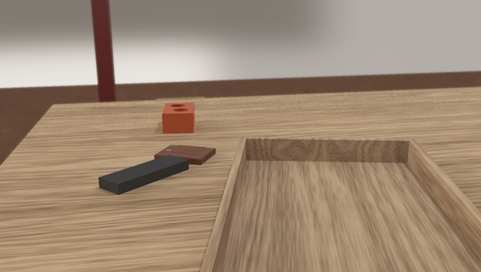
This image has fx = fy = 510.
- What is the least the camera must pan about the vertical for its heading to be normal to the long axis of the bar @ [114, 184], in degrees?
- 51°
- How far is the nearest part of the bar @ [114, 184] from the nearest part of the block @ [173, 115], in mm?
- 117 mm
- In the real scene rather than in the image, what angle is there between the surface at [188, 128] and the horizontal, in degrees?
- 90°
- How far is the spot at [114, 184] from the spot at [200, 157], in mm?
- 104 mm
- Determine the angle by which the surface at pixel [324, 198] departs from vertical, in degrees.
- 90°
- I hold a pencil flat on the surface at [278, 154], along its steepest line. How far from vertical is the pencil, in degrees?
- 0°
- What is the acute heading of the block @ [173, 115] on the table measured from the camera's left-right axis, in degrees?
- 86°
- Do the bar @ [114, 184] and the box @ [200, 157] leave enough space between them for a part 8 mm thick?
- nope
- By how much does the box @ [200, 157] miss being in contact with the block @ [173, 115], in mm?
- 68 mm
